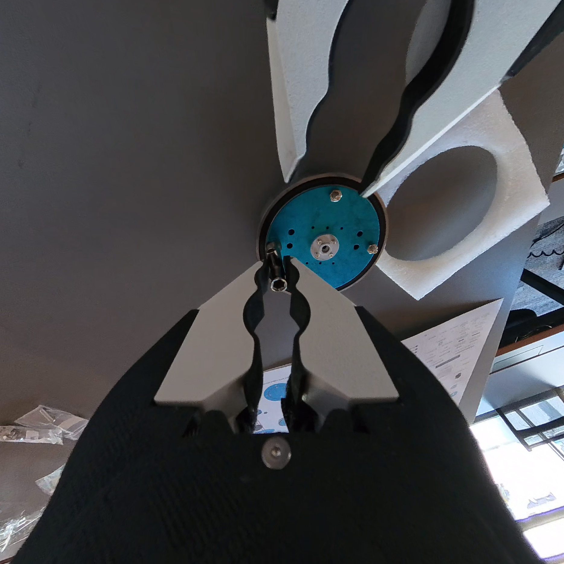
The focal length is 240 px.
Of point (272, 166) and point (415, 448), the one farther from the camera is point (272, 166).
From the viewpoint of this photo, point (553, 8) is 6.6 cm away.
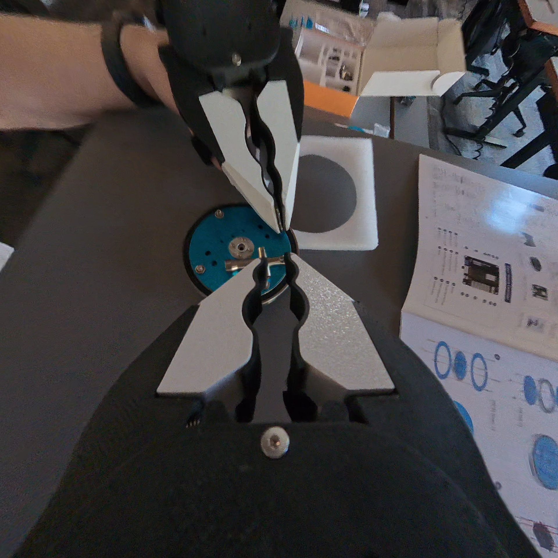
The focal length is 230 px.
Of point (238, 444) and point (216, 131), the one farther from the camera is point (216, 131).
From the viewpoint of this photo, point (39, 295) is 18.2 cm away.
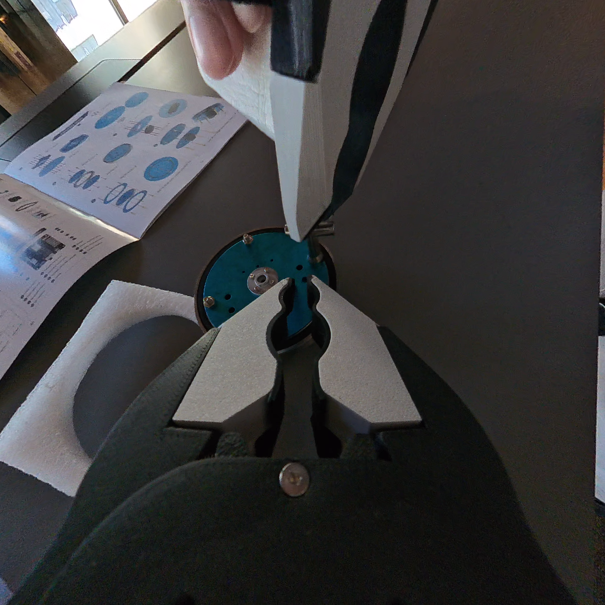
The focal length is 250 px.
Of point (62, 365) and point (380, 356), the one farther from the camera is point (62, 365).
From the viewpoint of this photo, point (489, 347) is 14.6 cm away.
